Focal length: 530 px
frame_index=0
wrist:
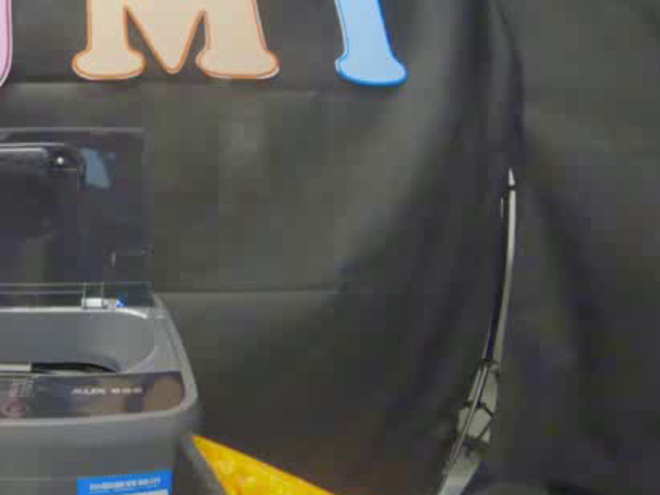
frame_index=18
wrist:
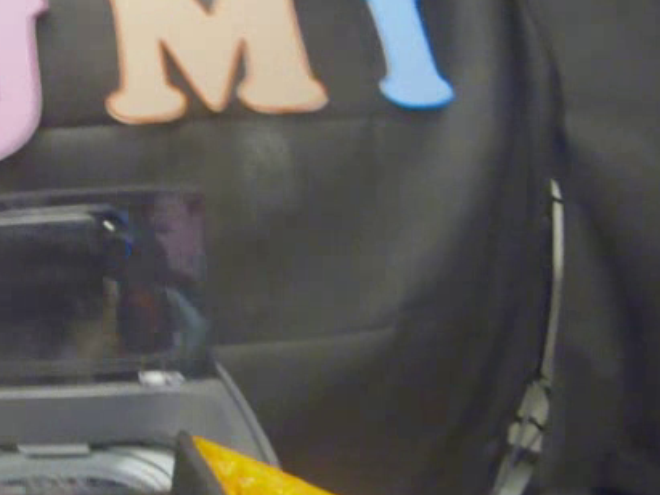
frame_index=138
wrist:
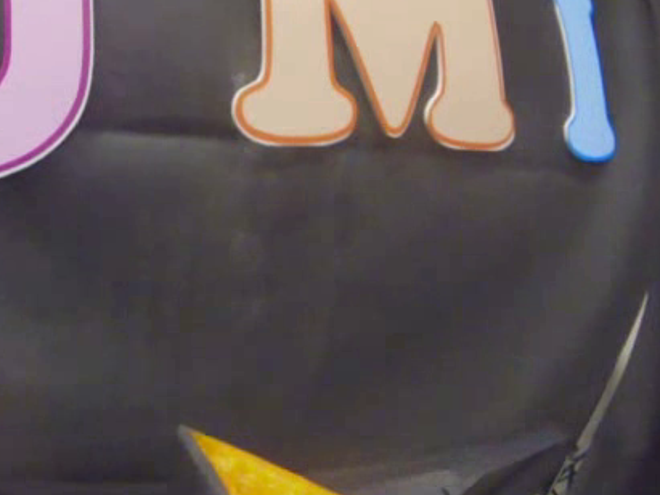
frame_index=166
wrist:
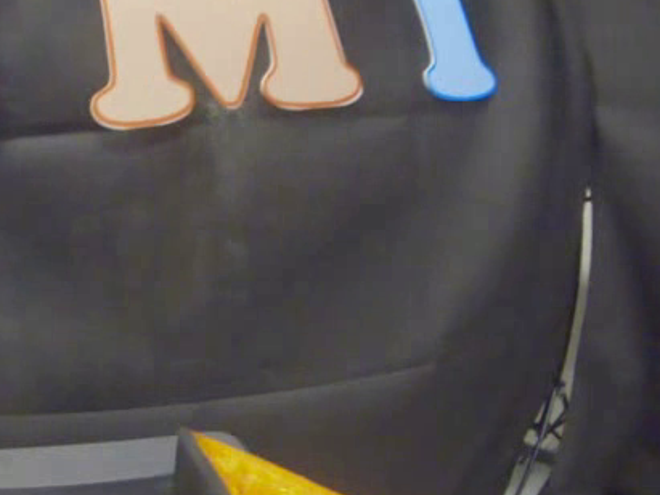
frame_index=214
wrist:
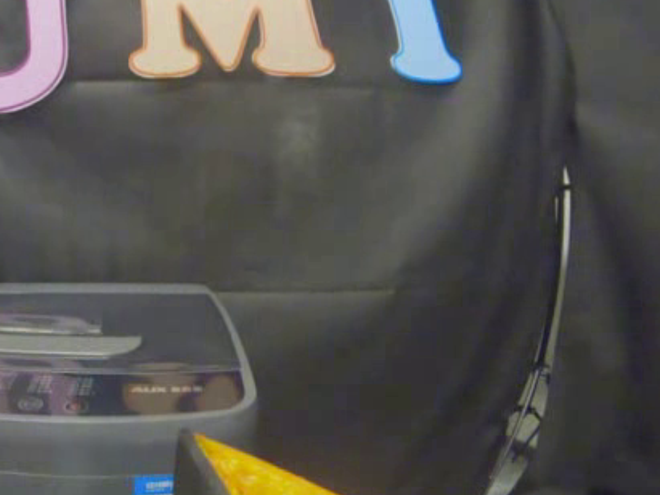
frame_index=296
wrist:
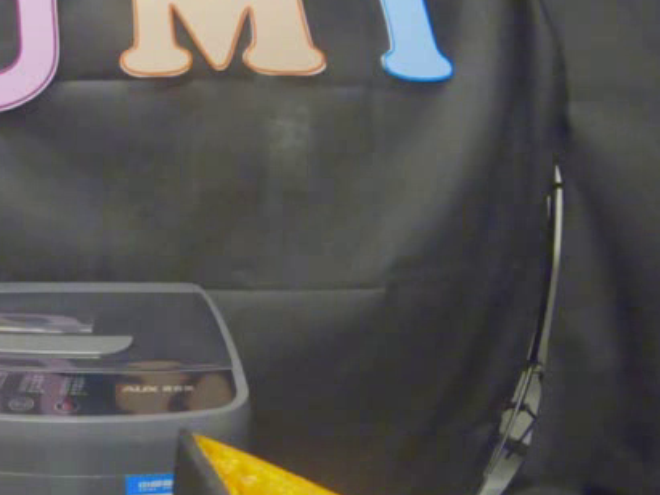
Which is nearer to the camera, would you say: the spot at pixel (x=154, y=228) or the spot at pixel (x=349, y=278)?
The spot at pixel (x=154, y=228).
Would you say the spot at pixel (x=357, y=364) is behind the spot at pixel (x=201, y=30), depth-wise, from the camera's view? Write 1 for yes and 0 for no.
1
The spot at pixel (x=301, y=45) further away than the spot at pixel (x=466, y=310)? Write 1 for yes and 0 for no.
0
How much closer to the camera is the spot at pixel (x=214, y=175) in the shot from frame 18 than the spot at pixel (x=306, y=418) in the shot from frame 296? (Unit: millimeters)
132 millimetres.
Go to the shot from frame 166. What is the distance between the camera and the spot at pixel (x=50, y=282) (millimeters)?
498 millimetres.
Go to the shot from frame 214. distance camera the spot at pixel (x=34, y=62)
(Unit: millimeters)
680 millimetres.
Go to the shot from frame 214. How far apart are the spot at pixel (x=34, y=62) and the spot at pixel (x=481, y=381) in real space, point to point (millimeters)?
1056 millimetres.
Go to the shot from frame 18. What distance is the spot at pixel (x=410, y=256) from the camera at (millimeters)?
921 millimetres.
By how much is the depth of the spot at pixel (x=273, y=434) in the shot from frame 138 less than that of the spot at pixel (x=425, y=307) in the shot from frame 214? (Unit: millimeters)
449 millimetres.
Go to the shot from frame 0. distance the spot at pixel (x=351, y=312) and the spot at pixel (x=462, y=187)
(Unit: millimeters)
380 millimetres.
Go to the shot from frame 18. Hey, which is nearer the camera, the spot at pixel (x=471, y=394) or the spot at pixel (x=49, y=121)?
The spot at pixel (x=49, y=121).
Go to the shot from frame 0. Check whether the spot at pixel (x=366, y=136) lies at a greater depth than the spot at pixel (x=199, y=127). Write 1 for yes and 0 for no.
1
